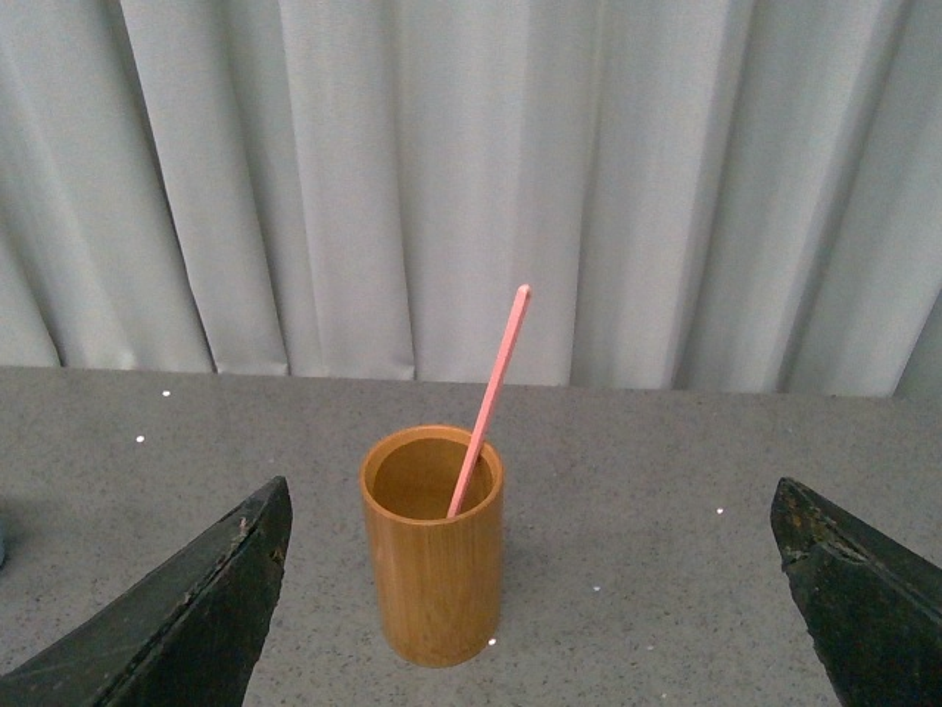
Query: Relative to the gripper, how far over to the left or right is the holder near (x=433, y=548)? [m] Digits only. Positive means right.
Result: -0.028
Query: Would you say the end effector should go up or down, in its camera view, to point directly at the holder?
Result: down
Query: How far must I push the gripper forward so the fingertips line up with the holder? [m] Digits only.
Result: 0.140
